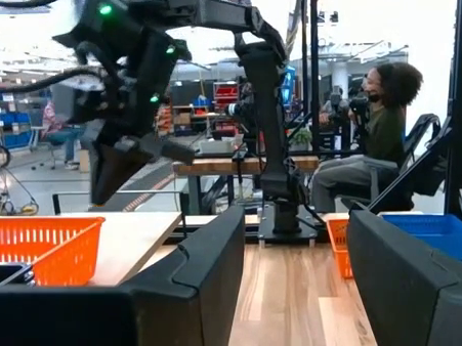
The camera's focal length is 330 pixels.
Say the move that gets the fingers lined up with the orange basket located at 39,233.
A) left 10 inches, then up 5 inches
B) right 10 inches, then up 5 inches
C) right 10 inches, then down 5 inches
D) left 10 inches, then down 5 inches
Answer: D
Along the gripper's axis, how far is the orange basket located at 39,233 ahead of the jaws?
A) 22 inches
B) 13 inches
C) 8 inches
D) 5 inches
Answer: C
